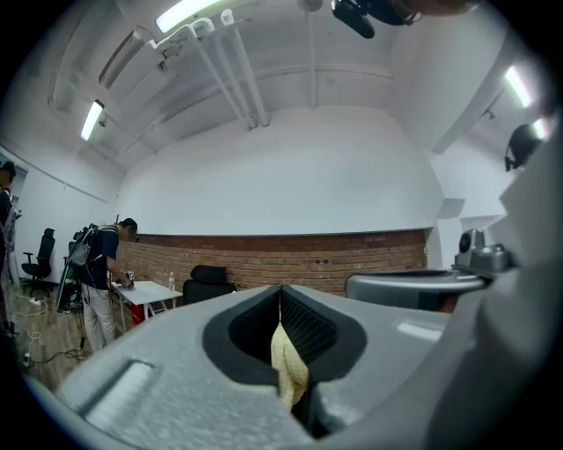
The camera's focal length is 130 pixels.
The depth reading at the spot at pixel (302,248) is 3.8 feet.
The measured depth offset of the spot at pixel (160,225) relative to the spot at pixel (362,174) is 1.0 feet.
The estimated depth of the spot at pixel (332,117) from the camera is 4.4 feet.
